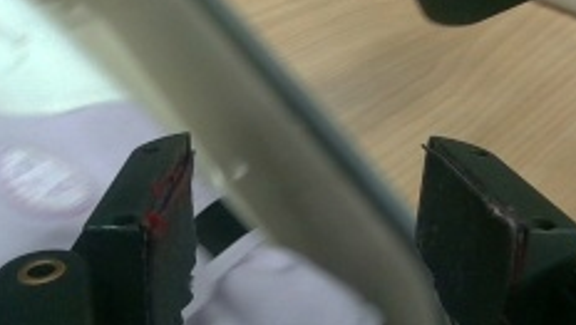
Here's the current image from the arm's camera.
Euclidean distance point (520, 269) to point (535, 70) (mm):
292
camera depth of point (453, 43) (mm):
332
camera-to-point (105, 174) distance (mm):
176
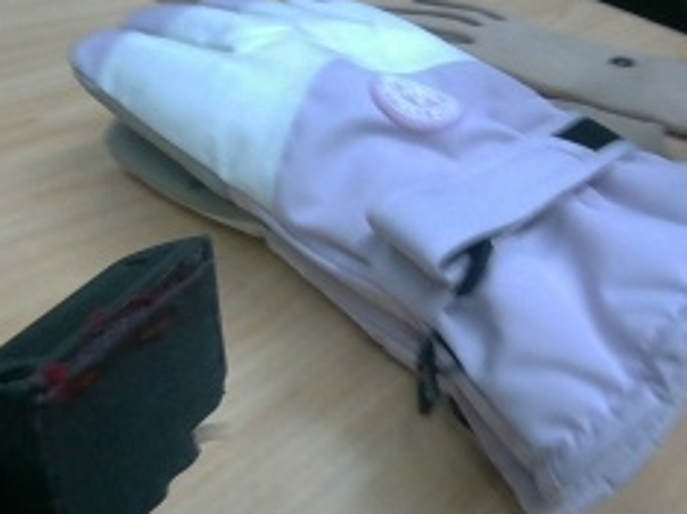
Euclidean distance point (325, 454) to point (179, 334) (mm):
117
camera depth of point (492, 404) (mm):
146
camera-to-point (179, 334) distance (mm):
79
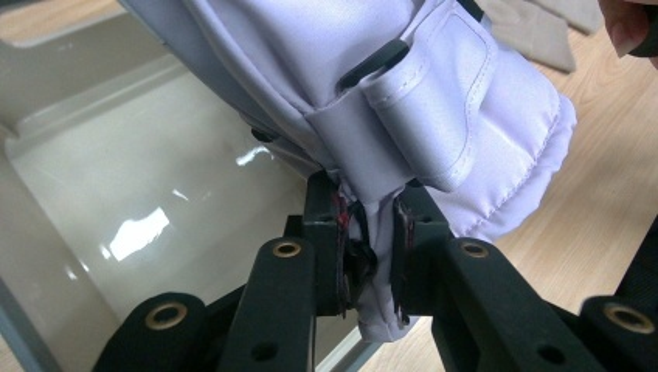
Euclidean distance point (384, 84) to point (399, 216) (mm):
32
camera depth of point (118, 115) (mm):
252
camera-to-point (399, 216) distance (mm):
83
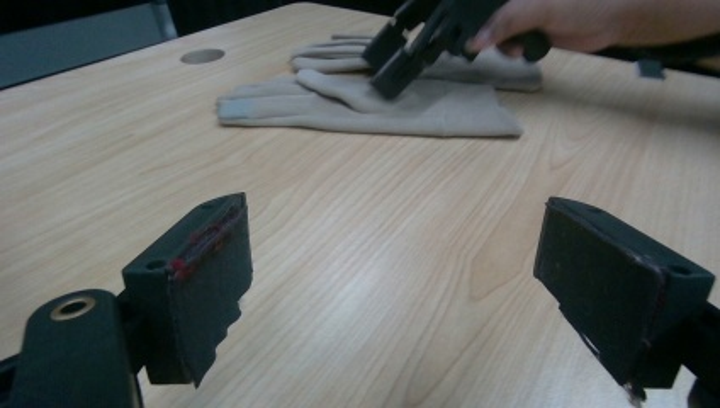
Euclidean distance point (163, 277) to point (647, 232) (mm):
240
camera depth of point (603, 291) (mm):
76
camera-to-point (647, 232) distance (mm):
204
